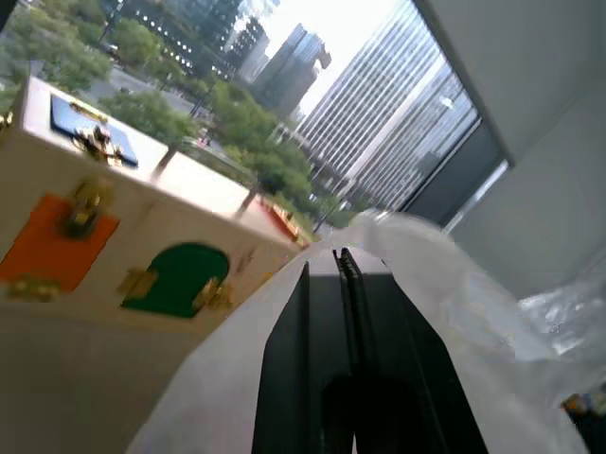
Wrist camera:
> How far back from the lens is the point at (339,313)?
71 mm.
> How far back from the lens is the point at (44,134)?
243 mm.
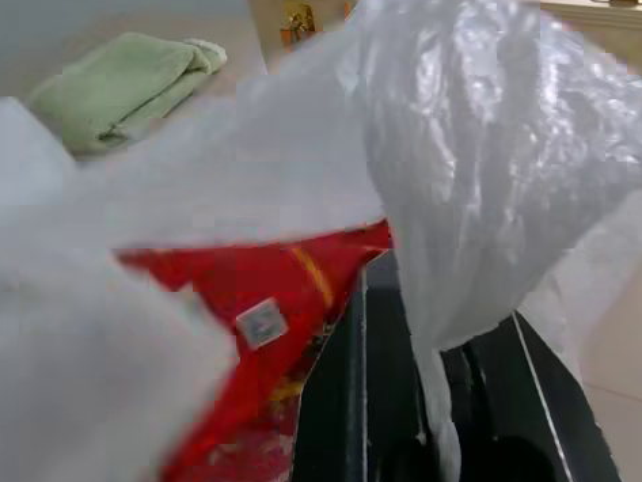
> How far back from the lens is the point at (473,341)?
65 mm.
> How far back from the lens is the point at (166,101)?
490 mm.
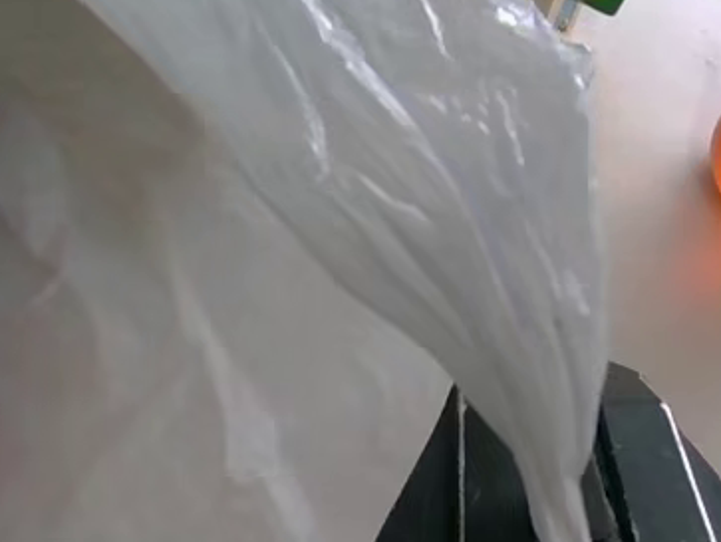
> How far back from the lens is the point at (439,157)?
72 mm.
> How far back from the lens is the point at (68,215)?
212 mm.
